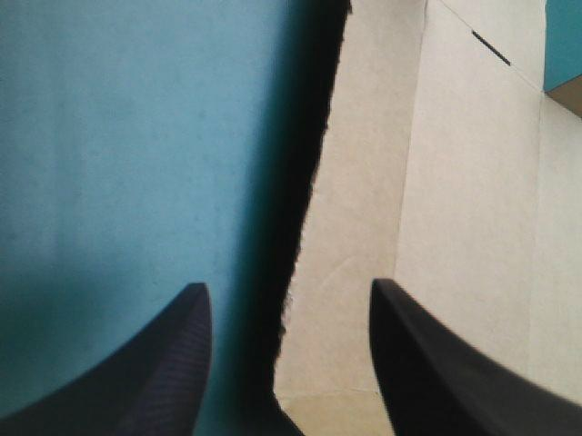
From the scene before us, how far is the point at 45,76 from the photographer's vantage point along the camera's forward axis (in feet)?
0.62

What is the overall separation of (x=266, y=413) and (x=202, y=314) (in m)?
0.14

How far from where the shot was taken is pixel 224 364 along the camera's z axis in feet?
0.71

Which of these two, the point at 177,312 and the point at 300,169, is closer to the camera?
the point at 177,312

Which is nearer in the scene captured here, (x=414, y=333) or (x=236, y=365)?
(x=414, y=333)

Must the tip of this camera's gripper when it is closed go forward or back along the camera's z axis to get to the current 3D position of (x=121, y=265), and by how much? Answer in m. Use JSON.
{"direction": "forward", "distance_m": 0.075}

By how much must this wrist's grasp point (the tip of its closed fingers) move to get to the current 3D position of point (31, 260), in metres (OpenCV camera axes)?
(-0.102, -0.006, 0.059)

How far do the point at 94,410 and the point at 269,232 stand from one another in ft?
0.58

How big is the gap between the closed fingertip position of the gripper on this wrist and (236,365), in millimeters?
116

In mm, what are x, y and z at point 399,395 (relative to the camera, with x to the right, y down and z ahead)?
(24, 43, 97)

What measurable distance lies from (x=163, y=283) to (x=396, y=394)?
0.14m

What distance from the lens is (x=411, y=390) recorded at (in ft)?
0.29

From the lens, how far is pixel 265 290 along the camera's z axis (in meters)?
0.23

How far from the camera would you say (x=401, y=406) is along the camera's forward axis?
0.314 ft

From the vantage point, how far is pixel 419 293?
11.87 inches

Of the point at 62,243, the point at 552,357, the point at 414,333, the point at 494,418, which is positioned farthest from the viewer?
the point at 552,357

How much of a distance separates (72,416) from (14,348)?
0.433ft

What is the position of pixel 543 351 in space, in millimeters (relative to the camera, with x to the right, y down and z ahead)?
(216, 132, 384)

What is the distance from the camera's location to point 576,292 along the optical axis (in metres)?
0.43

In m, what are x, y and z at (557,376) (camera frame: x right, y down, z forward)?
(0.235, 0.158, 0.395)

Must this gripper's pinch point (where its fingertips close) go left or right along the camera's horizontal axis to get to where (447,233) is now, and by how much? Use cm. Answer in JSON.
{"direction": "right", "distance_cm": 11.4}

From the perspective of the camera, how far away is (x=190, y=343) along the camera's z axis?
3.84 inches

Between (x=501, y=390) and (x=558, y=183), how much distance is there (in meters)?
0.43

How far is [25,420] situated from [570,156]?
50.5cm

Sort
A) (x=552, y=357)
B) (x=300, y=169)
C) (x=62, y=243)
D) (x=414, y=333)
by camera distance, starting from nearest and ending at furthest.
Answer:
1. (x=414, y=333)
2. (x=62, y=243)
3. (x=300, y=169)
4. (x=552, y=357)

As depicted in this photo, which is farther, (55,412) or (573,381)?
(573,381)

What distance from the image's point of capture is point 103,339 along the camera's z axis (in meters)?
0.19
